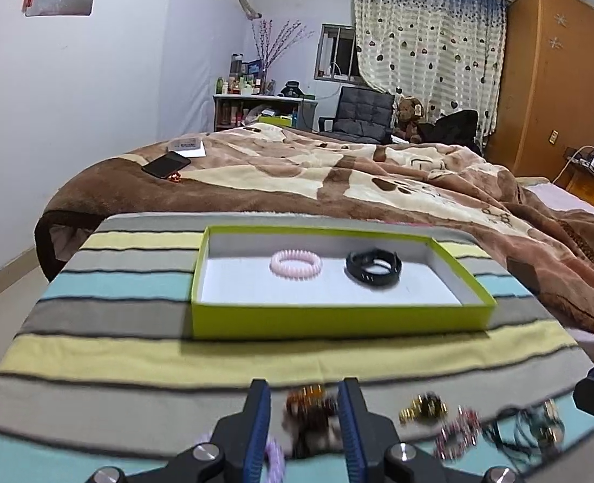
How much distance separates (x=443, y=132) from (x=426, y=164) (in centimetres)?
116.2

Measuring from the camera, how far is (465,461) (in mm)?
159

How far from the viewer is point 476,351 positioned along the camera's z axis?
25.9 centimetres

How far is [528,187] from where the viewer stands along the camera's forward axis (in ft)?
4.928

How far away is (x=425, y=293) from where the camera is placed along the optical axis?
1.113 feet

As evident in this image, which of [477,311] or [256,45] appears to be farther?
[256,45]

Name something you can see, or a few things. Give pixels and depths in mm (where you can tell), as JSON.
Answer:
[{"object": "purple coil hair tie", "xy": [272, 472]}, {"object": "blurred brown hair clip", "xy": [309, 408], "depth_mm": 176}, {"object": "pink coil hair tie", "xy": [297, 262]}, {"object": "green tray", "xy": [339, 318], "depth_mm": 251}, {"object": "striped cloth", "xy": [134, 364], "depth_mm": 209}, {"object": "black wristband", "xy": [372, 267]}]

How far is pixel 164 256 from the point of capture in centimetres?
35.7

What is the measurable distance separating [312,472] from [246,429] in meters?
0.106

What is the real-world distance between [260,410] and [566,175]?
226.8 cm

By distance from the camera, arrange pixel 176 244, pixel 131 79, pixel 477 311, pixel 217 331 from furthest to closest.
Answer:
1. pixel 131 79
2. pixel 176 244
3. pixel 477 311
4. pixel 217 331

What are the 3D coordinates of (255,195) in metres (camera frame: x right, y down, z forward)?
(-0.092, -0.103, 0.732)

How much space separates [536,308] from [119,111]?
196.5 cm

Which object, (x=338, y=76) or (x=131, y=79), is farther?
(x=338, y=76)

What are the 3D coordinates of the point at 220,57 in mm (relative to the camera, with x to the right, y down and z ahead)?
(-617, -1534, 2388)

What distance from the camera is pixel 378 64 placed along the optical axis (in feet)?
7.891

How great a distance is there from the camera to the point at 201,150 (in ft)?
3.326

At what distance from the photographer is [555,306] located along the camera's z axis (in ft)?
1.715
